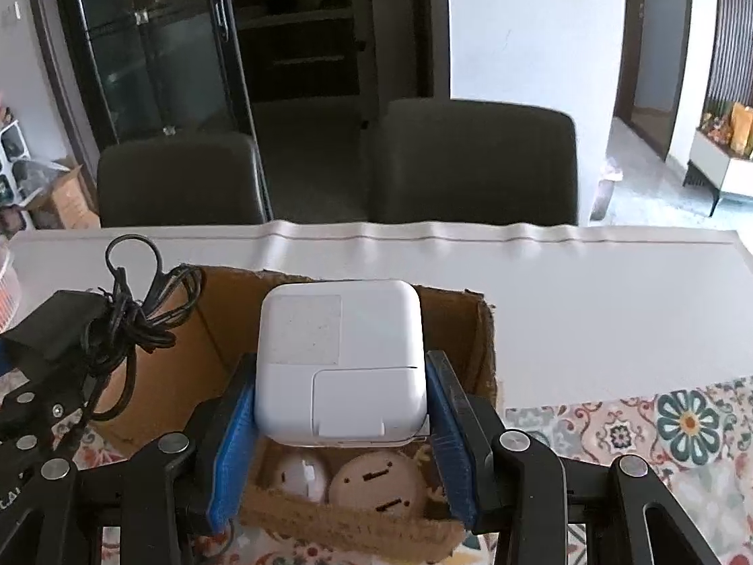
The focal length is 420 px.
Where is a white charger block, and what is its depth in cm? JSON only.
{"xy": [342, 362], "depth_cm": 10.1}
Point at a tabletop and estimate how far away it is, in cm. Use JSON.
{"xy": [605, 318], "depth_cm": 41.3}
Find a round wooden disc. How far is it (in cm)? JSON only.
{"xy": [379, 480], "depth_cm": 26.4}
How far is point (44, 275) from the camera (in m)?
0.590
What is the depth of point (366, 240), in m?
0.573
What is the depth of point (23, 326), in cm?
14.5
